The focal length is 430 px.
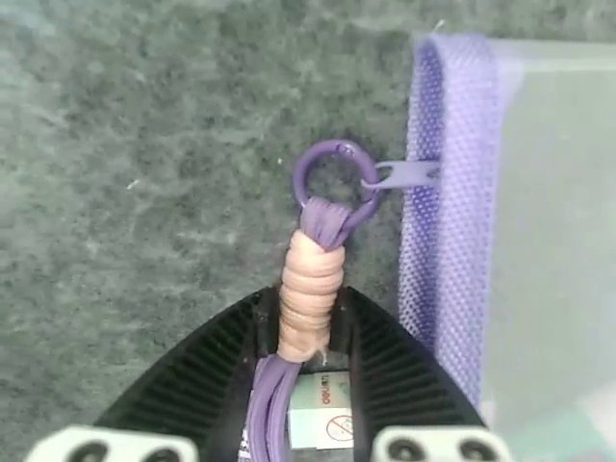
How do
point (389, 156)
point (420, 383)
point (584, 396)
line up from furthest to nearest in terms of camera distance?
point (584, 396)
point (389, 156)
point (420, 383)

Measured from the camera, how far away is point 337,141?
0.11m

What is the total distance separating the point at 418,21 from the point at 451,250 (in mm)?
56

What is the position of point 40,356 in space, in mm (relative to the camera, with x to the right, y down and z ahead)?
(-86, 39, 134)

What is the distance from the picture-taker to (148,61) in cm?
10.7

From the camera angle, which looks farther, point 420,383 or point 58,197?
point 58,197

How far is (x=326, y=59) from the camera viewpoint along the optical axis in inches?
4.23

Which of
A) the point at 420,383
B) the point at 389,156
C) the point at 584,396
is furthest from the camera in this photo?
the point at 584,396

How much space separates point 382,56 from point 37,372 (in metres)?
0.14

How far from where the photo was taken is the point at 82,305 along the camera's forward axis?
12.8 cm

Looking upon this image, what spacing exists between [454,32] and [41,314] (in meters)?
0.14

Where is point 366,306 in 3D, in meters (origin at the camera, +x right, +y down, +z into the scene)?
(0.013, 0.020, 0.118)

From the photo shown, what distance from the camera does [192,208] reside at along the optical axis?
0.390ft

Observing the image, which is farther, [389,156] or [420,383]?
[389,156]

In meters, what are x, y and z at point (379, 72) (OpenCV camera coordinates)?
(0.016, -0.040, 0.109)

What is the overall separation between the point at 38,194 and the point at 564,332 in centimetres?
15.8

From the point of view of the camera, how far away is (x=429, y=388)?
9.1 cm

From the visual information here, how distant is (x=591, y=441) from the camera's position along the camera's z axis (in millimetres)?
144

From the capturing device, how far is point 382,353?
0.10m

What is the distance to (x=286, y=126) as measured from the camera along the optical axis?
11.3 cm

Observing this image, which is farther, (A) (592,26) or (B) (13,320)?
(B) (13,320)

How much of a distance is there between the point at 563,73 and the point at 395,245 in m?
0.06

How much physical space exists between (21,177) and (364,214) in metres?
0.09
